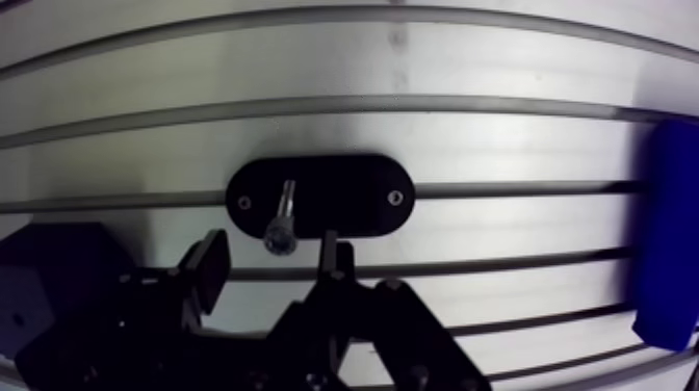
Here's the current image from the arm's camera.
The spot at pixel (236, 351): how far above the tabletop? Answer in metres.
0.137 m
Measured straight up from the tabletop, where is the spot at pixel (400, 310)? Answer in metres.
0.116 m
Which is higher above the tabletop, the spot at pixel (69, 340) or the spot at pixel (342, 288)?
the spot at pixel (69, 340)
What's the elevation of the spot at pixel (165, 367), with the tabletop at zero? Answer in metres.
0.148 m
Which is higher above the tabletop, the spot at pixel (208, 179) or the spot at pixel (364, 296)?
the spot at pixel (364, 296)
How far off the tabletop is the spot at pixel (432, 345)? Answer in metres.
0.134 m
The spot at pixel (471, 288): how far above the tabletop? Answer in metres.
0.000 m
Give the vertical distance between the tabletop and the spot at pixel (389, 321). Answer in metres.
0.118 m
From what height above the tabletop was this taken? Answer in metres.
0.215 m
